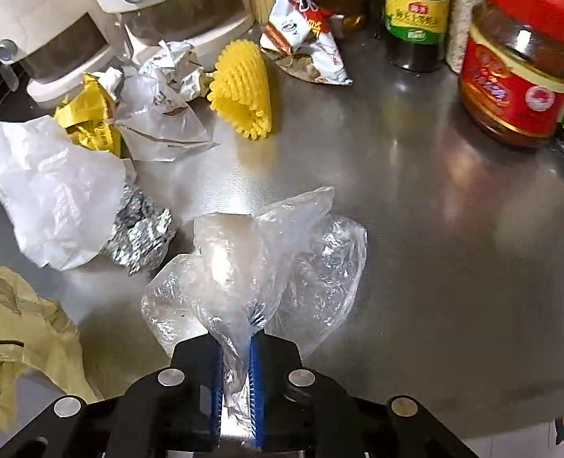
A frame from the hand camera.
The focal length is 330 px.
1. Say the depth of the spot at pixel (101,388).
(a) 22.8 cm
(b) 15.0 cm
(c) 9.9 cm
(b)
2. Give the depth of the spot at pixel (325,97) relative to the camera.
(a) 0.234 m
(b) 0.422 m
(a)
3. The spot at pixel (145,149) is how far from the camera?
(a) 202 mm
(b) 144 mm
(a)
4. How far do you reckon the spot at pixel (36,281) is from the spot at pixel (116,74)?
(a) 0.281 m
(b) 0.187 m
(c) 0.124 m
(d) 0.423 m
(b)
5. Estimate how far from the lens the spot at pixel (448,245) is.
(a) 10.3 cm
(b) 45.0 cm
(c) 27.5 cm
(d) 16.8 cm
(d)
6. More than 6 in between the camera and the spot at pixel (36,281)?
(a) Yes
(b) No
(a)
